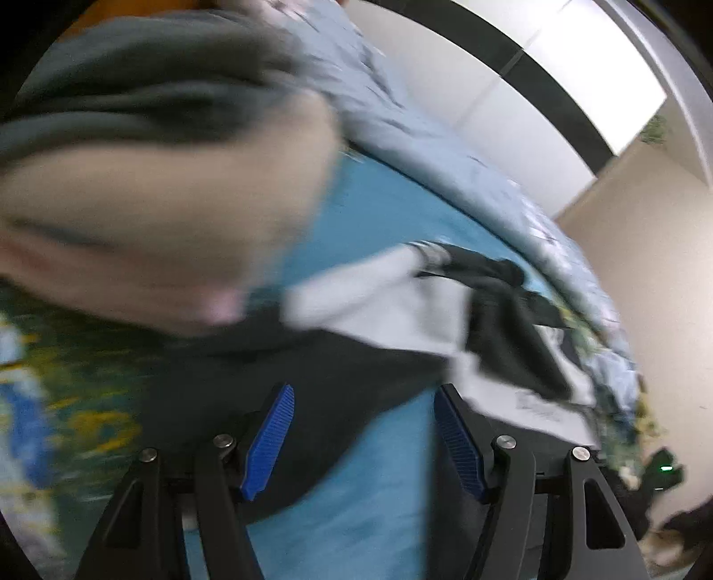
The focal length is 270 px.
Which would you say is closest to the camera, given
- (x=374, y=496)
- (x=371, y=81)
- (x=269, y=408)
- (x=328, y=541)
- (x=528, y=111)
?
(x=269, y=408)

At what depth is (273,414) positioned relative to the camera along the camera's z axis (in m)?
0.091

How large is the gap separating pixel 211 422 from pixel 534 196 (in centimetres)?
211.8

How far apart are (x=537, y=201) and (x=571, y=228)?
1.658m

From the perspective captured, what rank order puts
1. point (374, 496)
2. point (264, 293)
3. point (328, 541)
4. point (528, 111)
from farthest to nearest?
1. point (528, 111)
2. point (264, 293)
3. point (374, 496)
4. point (328, 541)

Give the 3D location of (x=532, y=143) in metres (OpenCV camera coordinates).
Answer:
(1.112, -1.097, 1.259)

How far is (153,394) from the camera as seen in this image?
0.127 metres

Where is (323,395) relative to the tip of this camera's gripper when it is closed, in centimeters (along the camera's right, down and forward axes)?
(-2.5, 2.2, 5.2)

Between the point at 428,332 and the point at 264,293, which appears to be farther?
the point at 428,332

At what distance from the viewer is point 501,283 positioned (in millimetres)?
302

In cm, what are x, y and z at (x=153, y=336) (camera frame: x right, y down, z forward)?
(-13.7, 1.5, 14.4)

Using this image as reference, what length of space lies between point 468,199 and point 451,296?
0.368 metres

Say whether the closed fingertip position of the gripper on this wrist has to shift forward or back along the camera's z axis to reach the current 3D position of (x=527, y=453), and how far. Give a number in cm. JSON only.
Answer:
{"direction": "back", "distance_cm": 6.6}

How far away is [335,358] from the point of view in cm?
19.9

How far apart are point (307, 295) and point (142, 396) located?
128 mm

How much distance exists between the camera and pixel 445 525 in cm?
16.7

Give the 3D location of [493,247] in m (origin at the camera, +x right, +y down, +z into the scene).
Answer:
(0.290, -0.143, 0.538)

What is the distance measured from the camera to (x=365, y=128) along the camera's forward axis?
1.449 ft

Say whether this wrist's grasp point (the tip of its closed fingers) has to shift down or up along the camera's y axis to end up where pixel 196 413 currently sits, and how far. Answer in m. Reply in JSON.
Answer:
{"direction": "down", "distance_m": 0.025}

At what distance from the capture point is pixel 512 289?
302 mm

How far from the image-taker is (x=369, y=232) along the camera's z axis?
13.21 inches

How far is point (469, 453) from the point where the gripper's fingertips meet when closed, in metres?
0.067

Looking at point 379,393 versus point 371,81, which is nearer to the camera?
point 379,393

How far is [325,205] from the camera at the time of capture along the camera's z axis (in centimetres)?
32.3

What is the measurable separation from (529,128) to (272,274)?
6.145 feet

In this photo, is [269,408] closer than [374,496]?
Yes

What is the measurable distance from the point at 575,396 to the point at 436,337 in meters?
0.308
